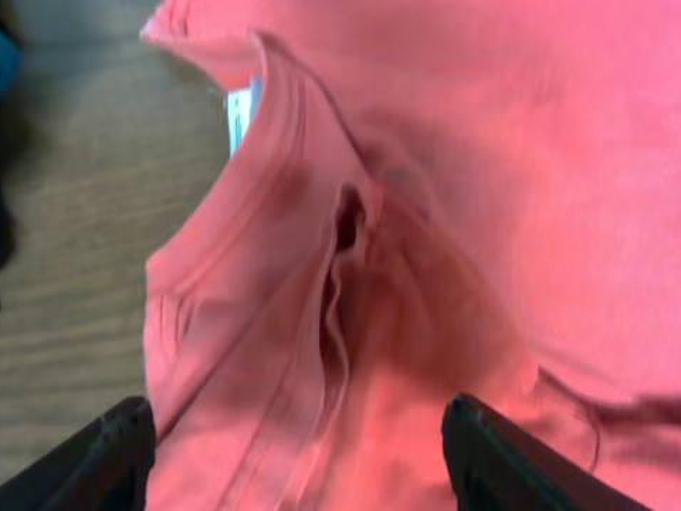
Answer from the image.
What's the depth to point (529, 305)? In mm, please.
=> 184 millimeters
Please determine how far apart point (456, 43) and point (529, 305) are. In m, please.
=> 0.118 meters
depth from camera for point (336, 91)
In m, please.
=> 0.210 meters
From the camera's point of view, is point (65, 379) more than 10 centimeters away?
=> yes
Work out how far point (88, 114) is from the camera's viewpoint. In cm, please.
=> 22.3 centimeters
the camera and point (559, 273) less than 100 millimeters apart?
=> no
